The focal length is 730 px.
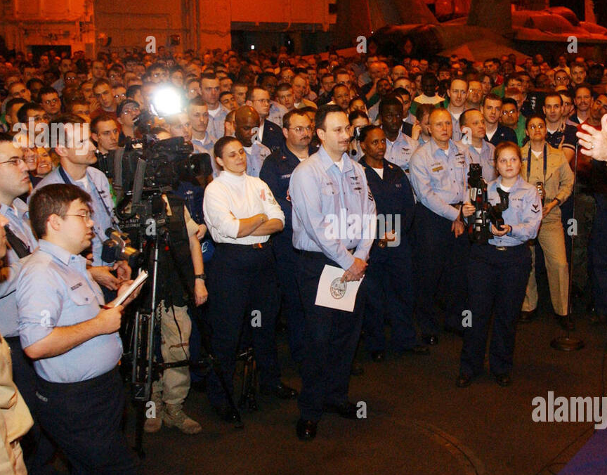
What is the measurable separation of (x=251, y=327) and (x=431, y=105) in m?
3.31

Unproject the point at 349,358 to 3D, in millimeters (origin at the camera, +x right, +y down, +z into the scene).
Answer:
(304, 798, 4765)

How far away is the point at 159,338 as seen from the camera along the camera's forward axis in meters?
4.57

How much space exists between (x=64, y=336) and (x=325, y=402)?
241cm

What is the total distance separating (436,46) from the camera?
737 inches

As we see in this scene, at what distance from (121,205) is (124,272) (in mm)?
708

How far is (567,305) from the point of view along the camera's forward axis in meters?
6.42

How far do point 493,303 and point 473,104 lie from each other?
3086mm

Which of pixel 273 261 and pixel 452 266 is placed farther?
pixel 452 266

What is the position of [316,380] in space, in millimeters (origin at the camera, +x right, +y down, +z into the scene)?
(84, 906, 4599)

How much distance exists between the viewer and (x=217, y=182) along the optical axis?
490 cm

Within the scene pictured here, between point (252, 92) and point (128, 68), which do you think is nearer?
point (252, 92)

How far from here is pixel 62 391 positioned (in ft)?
9.62

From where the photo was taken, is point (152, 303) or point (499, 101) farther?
point (499, 101)

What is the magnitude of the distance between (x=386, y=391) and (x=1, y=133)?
3.07 metres

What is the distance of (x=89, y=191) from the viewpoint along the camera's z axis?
459cm

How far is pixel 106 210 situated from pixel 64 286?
1.82 m

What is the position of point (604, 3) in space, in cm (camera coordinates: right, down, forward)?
(2057, -1598, 4887)

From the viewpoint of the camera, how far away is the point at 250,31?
26152mm

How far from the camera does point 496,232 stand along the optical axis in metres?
5.21

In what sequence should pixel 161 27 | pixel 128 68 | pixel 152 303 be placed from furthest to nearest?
1. pixel 161 27
2. pixel 128 68
3. pixel 152 303

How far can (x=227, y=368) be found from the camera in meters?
4.97

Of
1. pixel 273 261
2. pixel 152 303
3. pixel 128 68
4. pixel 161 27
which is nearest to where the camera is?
pixel 152 303
